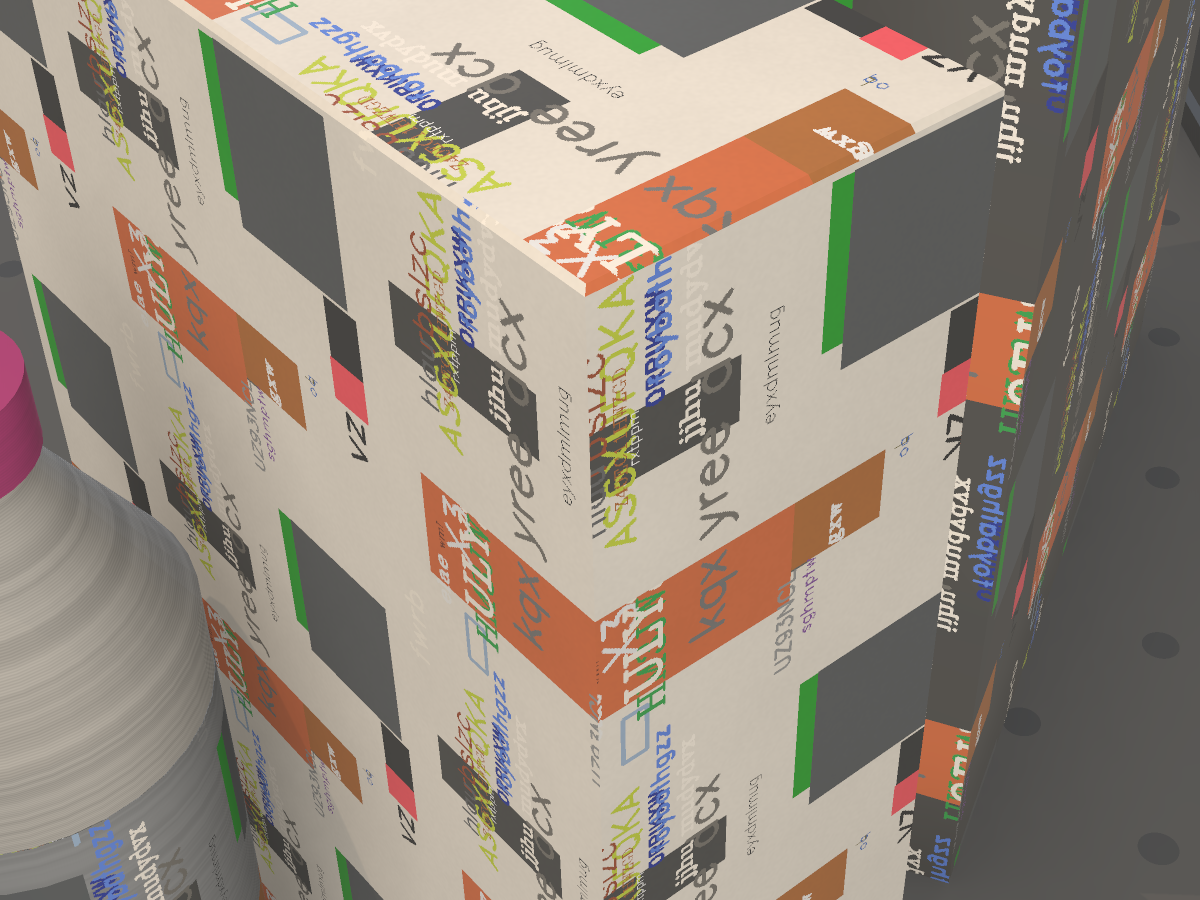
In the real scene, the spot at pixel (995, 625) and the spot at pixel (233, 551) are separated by 14 cm, point to point.
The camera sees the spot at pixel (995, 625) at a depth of 36 cm.
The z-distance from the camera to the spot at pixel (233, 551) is 31 cm.
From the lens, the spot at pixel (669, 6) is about 24 cm away.
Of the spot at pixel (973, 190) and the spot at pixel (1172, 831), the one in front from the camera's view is the spot at pixel (973, 190).
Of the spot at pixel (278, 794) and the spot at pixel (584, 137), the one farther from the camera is the spot at pixel (278, 794).
